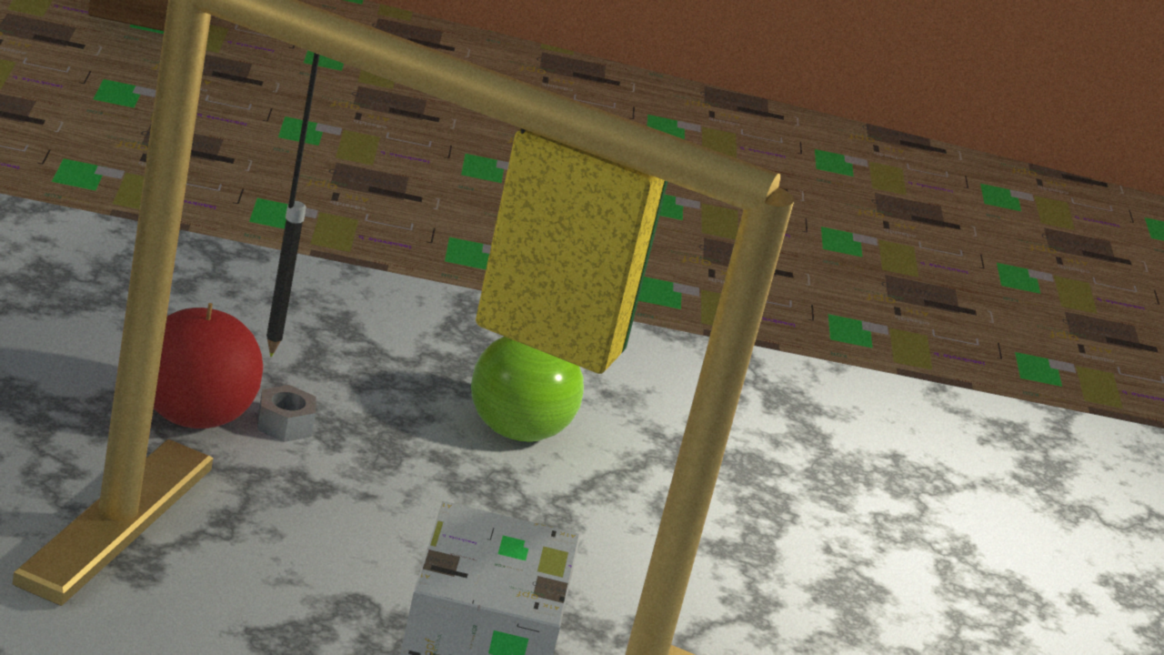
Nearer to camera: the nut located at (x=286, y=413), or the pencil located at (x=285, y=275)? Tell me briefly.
The pencil is closer to the camera.
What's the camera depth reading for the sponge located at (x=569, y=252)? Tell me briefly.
About 1.24 meters.
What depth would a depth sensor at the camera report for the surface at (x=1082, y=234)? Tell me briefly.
Its depth is about 3.87 meters.
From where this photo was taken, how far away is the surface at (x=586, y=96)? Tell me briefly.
3.93 meters or so.
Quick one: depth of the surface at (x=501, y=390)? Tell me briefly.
Its depth is about 1.55 meters.
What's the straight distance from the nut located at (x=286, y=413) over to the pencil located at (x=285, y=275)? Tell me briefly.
~0.23 meters
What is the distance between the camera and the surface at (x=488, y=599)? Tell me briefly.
Estimated at 1.12 meters.
